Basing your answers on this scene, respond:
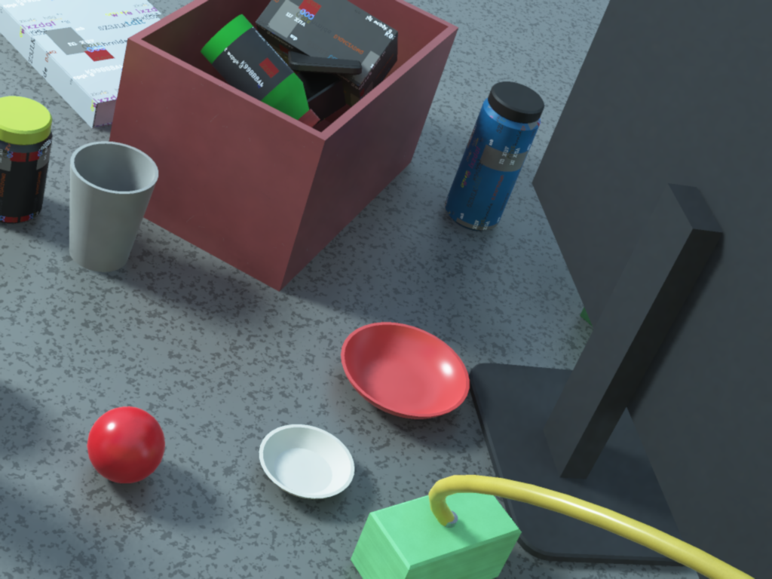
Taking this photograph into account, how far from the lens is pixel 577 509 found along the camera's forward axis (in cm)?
81.7

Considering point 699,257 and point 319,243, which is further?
point 319,243

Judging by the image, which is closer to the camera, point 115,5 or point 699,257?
point 699,257

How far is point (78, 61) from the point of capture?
4.430ft

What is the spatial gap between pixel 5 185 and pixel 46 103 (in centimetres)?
21.6

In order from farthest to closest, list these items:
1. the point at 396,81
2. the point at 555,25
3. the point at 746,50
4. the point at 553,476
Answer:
the point at 555,25, the point at 396,81, the point at 553,476, the point at 746,50

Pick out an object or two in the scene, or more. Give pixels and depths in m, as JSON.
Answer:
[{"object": "ball", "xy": [126, 445], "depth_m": 0.948}, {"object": "bottle", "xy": [258, 69], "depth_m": 1.171}]

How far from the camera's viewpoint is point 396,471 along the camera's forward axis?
3.521 ft

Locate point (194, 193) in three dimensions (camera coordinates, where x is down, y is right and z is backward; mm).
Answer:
(-87, -174, -1193)

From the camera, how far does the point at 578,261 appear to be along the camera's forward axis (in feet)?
3.851

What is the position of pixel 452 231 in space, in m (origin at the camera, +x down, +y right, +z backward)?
(-0.061, 0.069, -1.361)

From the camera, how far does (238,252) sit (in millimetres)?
1205

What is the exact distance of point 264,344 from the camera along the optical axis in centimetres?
114.7

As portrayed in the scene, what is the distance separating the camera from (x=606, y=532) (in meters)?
1.073

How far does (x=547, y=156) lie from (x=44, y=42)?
1.750ft

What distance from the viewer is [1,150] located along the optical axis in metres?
1.118

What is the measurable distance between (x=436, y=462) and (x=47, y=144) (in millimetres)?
433

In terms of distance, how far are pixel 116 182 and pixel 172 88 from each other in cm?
9.7
